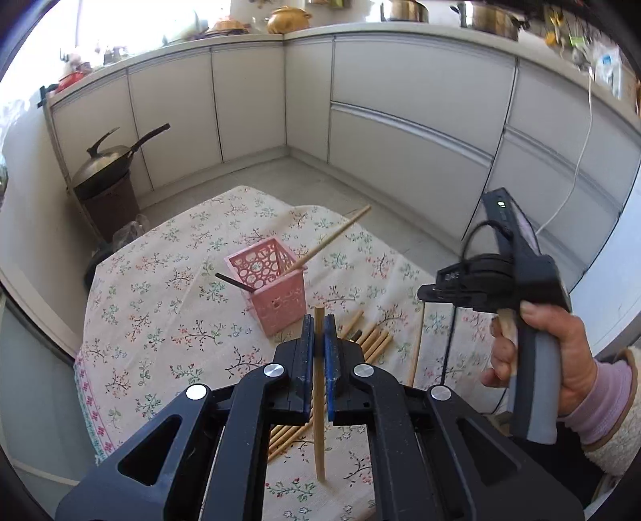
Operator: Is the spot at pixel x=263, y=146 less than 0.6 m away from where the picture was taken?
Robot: nope
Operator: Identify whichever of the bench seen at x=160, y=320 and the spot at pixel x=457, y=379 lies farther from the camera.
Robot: That would be the bench seen at x=160, y=320.
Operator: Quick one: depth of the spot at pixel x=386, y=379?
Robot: Maybe 0.072 m.
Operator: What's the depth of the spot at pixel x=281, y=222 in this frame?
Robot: 0.502 m from the camera.
